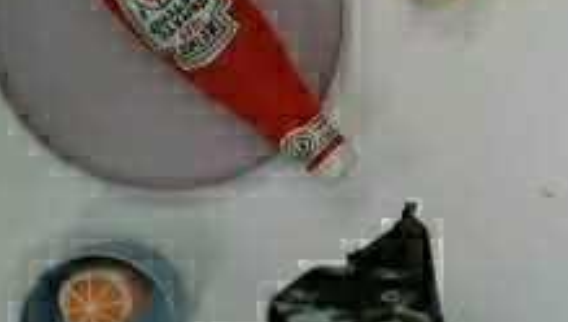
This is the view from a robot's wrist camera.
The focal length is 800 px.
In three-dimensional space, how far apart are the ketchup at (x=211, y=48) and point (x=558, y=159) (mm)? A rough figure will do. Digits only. 240
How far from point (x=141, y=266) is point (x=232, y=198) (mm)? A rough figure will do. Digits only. 73
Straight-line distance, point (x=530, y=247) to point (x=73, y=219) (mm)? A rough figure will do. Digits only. 308
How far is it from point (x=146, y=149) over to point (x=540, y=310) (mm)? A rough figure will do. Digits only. 285
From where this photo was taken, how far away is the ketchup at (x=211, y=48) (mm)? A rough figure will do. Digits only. 485
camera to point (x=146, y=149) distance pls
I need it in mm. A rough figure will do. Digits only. 550
